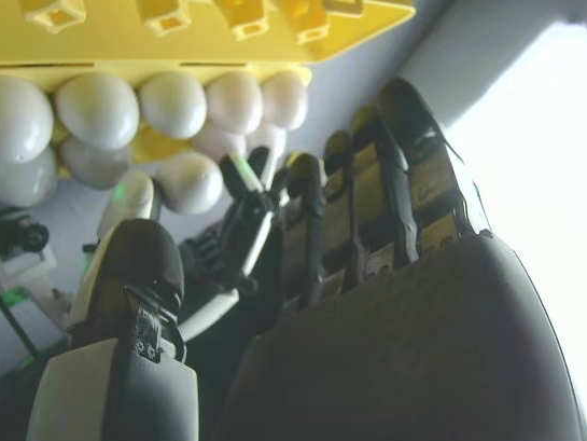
- distance from camera to point (175,32)? Give it in millimeters. Roughly is fine. Write numbers in words.
- One hundred eighty-eight millimetres.
- From the camera, how far is point (103,24)? Give it in millimeters. Roughly is fine. Write numbers in words.
- One hundred sixty-nine millimetres.
- From this vantage point, how far off is point (371,379)? Give it in millimeters. Roughly is fine. Write numbers in words.
- Sixty-three millimetres.
